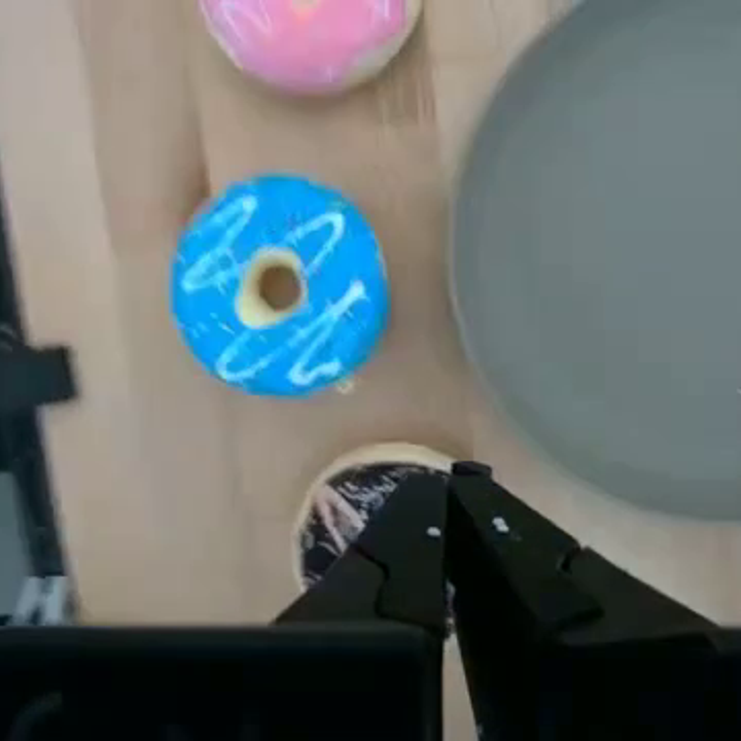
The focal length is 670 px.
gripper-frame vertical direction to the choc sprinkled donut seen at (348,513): down
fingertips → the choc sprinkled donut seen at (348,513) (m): 0.151
